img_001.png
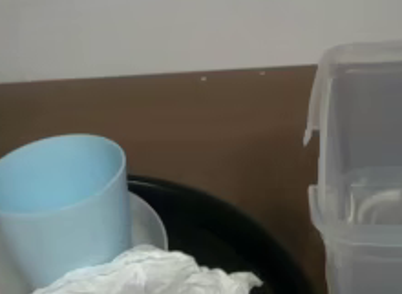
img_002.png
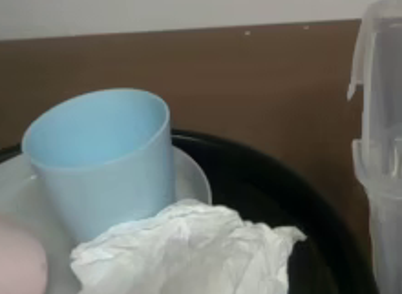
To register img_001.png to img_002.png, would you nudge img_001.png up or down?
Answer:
up
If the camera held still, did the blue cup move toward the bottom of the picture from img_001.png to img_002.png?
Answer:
no
